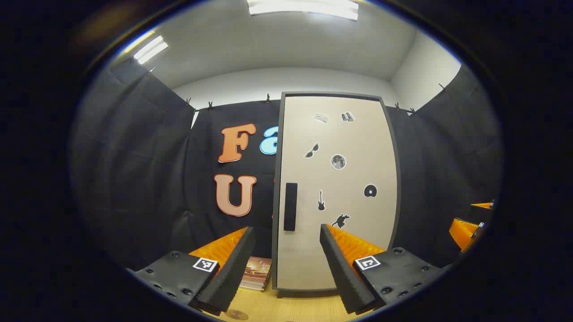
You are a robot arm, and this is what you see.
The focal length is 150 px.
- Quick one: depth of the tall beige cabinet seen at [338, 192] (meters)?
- Approximately 0.378 meters.
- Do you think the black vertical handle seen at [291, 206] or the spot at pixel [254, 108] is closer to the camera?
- Pretty sure it's the black vertical handle seen at [291, 206].
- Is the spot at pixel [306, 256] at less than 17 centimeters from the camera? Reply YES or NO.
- NO
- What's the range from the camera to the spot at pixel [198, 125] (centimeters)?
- Roughly 107.7 centimeters.
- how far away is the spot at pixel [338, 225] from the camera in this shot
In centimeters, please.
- Looks like 35.4 centimeters.
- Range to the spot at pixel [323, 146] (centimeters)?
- Maybe 41.8 centimeters.
